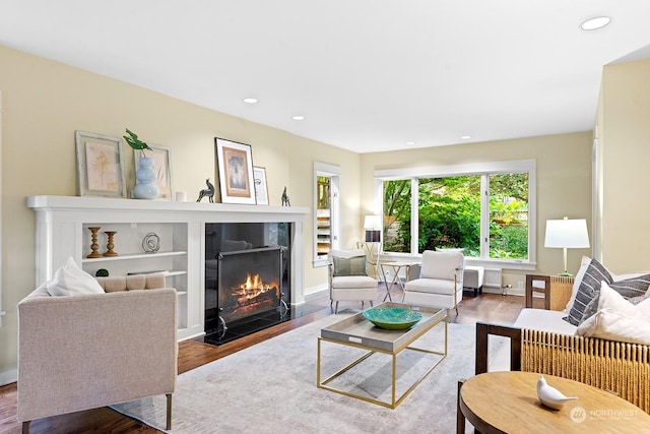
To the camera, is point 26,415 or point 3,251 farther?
point 3,251

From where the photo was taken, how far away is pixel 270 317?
15.6 feet

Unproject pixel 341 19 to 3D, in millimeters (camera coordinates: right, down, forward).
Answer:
(106, -1250, 2512)

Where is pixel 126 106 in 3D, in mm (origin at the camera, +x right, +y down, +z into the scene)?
(-1863, -1039, 3717)

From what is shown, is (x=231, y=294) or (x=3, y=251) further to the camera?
(x=231, y=294)

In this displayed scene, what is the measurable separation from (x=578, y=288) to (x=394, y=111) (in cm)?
269

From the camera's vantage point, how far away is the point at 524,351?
195 centimetres

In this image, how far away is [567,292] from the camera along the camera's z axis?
351cm

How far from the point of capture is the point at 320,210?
22.0 ft

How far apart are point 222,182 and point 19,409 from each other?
3024 mm

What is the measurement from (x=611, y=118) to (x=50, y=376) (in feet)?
13.9

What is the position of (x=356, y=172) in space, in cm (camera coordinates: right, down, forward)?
(62, -86, 766)

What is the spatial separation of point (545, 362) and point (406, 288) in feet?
10.2

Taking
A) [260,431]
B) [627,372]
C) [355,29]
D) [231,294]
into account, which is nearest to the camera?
[627,372]

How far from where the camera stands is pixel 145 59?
3174mm

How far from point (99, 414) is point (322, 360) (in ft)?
5.38

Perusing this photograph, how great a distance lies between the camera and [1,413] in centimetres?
247

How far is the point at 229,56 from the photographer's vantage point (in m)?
3.11

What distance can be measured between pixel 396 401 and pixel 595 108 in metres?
4.05

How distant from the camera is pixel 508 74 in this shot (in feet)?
11.5

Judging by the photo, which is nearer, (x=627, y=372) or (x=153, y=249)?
(x=627, y=372)

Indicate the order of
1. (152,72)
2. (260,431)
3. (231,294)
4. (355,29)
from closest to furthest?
(260,431), (355,29), (152,72), (231,294)

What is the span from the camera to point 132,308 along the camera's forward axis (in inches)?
86.6
